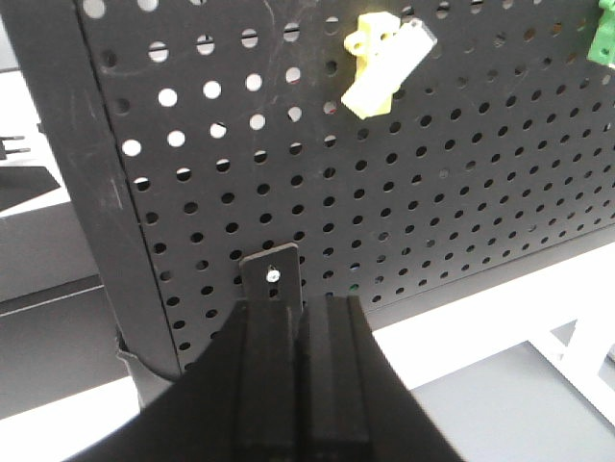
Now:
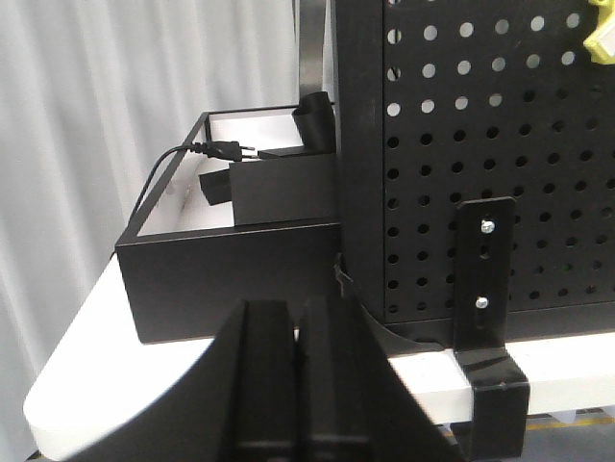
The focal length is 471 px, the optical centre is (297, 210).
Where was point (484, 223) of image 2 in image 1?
[269, 273]
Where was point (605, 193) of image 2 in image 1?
[381, 221]
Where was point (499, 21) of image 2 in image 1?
[249, 77]
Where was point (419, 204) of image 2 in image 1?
[197, 270]
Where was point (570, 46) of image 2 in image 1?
[331, 95]
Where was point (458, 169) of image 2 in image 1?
[233, 229]
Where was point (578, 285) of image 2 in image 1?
[366, 297]
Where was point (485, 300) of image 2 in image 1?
hidden
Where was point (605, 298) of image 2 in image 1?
[390, 301]
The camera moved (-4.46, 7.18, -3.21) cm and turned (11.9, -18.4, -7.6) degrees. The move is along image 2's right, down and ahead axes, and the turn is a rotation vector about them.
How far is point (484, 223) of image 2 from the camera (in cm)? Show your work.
In image 1: (269, 273)
Lens distortion: small
With the camera's turn undone = (269, 273) rotated by (-11.9, 18.4, 7.6) degrees = (410, 387)
Disparity in y = 387 - 223 = 164 px
Pixels from centre = 387 - 210 = 177 px
Depth = (focal length * move down - pixels from centre * move ahead) / disparity = (471 * 7.18 - 177 * (-3.21)) / 164 = (3381.78 - (-568.17)) / 164 = 3949.95 / 164 = 24.1 cm
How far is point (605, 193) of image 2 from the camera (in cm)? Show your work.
In image 1: (381, 221)
Lens distortion: small
With the camera's turn undone = (381, 221) rotated by (-11.9, 18.4, 7.6) degrees = (549, 353)
Disparity in y = 353 - 193 = 160 px
Pixels from centre = 353 - 210 = 143 px
Depth = (focal length * move down - pixels from centre * move ahead) / disparity = (471 * 7.18 - 143 * (-3.21)) / 160 = (3381.78 - (-459.03)) / 160 = 3840.81 / 160 = 24.0 cm
